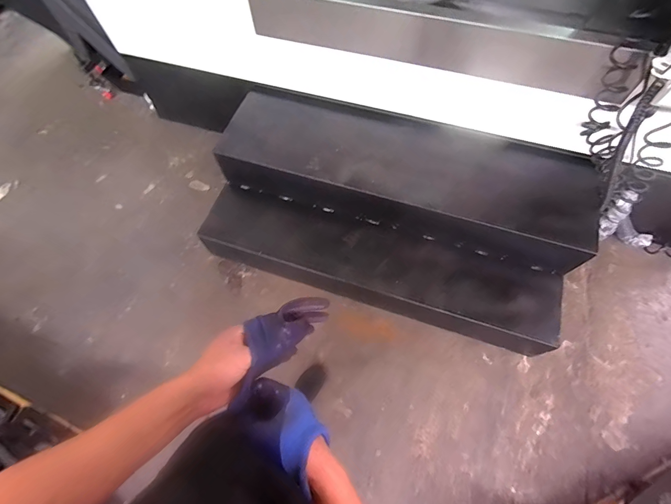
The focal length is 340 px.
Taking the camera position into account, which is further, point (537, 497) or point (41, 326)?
point (41, 326)

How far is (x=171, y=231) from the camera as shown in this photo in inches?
70.79

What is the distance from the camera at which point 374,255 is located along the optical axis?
1466 millimetres

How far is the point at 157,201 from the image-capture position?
1880mm

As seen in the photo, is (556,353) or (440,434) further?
(556,353)

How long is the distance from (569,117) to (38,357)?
233.8 cm

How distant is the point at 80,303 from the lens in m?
1.651

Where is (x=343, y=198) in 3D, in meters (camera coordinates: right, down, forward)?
(0.034, -0.236, 1.508)

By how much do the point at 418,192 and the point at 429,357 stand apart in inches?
27.46

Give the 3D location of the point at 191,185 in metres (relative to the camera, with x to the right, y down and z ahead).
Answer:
(-0.800, -0.370, 1.883)

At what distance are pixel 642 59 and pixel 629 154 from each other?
32.3cm

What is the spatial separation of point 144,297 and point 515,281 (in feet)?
5.481

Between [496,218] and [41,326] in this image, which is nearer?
[496,218]

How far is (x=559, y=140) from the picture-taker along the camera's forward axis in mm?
1231

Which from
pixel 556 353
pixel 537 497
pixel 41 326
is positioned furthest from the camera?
pixel 41 326

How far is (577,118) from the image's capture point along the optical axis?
1166 mm

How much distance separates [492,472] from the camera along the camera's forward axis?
4.096ft

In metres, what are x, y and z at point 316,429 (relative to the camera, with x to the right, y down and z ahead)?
(-0.023, 0.210, 0.401)

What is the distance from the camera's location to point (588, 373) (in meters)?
1.405

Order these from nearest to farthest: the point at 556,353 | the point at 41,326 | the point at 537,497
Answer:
the point at 537,497 → the point at 556,353 → the point at 41,326

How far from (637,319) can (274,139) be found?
1776 mm

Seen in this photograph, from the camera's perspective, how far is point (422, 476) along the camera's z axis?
1241 millimetres

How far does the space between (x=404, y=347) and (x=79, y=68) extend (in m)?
2.455
